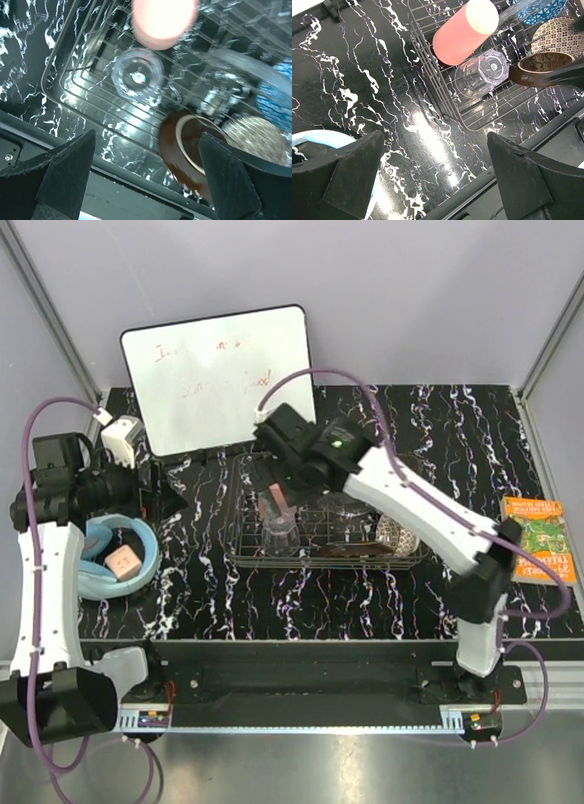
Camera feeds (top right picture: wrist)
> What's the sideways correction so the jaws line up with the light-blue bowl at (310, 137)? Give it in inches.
8.2 inches left or so.
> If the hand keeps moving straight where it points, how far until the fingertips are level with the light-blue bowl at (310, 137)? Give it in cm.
7.0 centimeters along the approach axis.
